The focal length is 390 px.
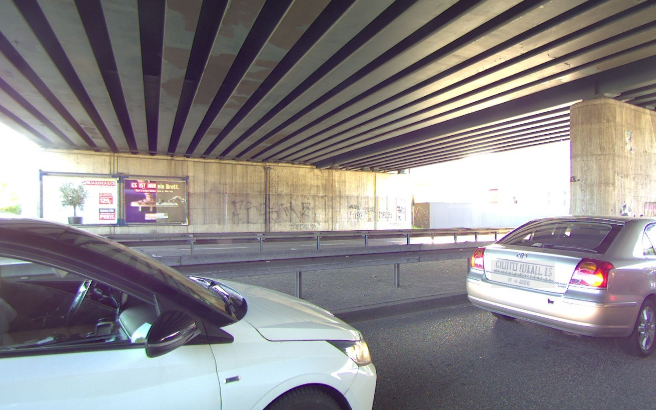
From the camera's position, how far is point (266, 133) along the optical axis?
69.6ft

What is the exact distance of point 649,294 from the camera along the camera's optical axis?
14.9 ft

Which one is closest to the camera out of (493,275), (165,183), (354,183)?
(493,275)

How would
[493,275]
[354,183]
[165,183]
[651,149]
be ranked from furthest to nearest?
[354,183]
[165,183]
[651,149]
[493,275]

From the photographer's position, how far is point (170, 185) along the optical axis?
23.9m

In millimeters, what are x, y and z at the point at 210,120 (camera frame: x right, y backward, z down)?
(-5011, -16524, -3431)

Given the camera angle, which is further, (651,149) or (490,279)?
(651,149)

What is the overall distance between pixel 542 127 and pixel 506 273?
682 inches

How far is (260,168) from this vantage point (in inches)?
1072

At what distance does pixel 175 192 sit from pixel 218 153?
401cm

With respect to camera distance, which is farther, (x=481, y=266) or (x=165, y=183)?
(x=165, y=183)

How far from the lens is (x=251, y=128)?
20.2 metres

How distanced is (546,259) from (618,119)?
37.4ft

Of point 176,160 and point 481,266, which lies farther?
point 176,160

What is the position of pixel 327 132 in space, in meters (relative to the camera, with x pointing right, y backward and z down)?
(-0.06, -19.39, -3.42)

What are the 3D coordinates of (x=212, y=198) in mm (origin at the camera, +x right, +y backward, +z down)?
(-7542, -25377, -437)

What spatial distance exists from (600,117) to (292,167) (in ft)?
63.9

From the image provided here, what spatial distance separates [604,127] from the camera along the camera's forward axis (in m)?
12.5

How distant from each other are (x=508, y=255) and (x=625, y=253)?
3.71ft

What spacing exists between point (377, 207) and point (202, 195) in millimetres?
14627

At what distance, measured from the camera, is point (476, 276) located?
4.93m

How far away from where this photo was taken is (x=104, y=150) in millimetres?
22229

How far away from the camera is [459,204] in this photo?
3923cm
